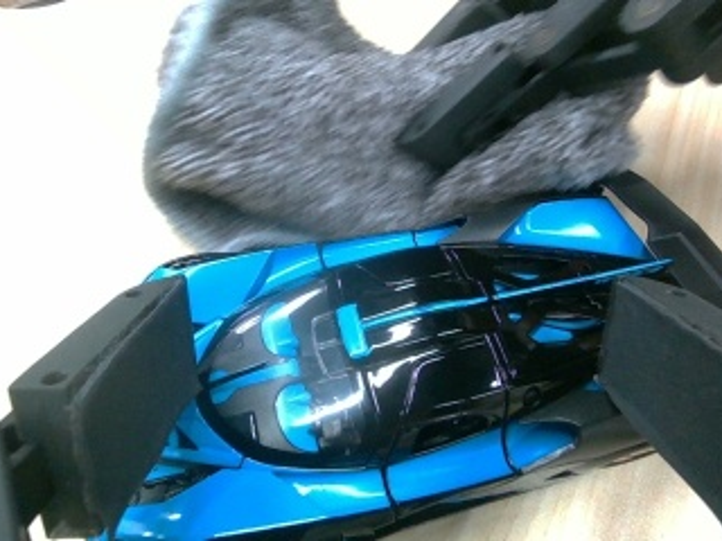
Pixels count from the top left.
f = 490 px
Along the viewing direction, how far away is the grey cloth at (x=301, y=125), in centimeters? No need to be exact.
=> Approx. 12 centimeters.
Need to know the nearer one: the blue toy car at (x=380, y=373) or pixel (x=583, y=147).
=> The blue toy car at (x=380, y=373).
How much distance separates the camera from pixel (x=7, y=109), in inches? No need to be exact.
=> Approx. 7 inches.
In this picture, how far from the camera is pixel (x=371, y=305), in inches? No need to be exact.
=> Approx. 4 inches.
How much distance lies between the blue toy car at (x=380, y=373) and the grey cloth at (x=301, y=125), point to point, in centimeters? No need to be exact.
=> Approx. 7 centimeters.
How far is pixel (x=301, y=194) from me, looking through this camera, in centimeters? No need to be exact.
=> Approx. 13 centimeters.
